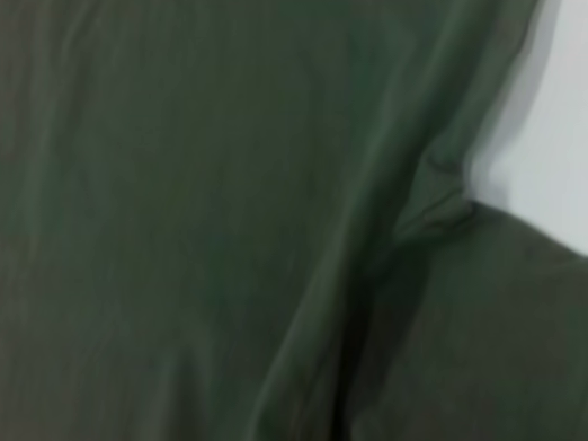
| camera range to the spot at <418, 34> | 291 mm |
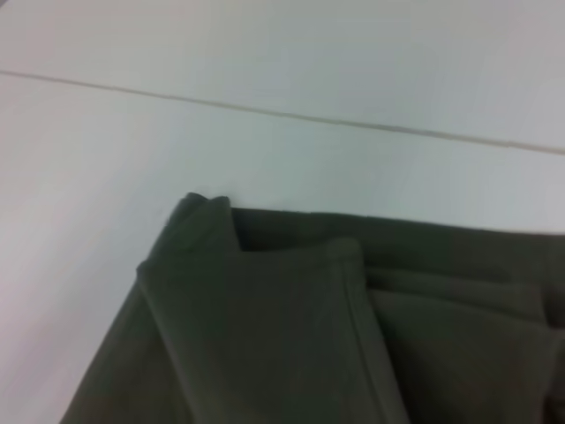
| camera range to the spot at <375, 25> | 436 mm |
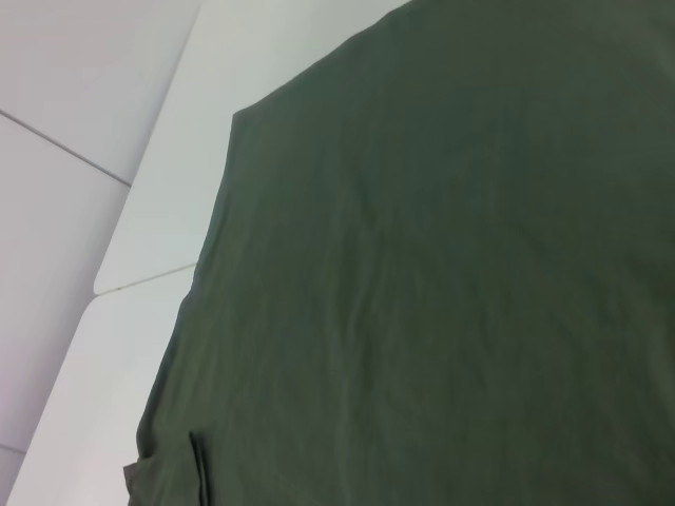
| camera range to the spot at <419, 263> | 435 mm |
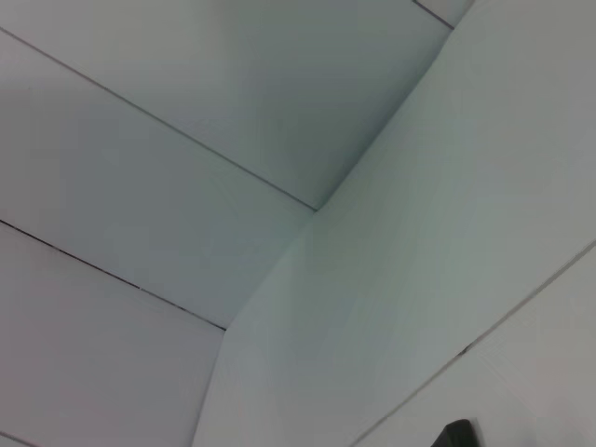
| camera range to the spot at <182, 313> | 1175 mm |
